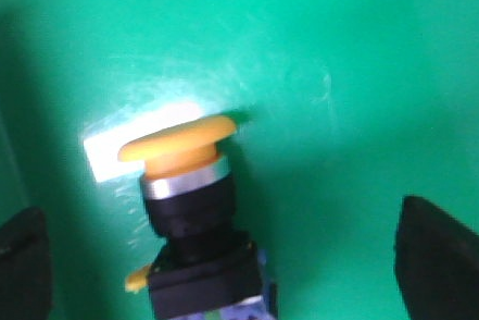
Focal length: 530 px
Question: Tell me which way, left or right, the TCP should go for the bright green bin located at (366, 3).
Answer: right

Question: If we only count the gripper's forward direction, how far is the bright green bin from the fingertips? Roughly is fine.
Answer: around 90 mm

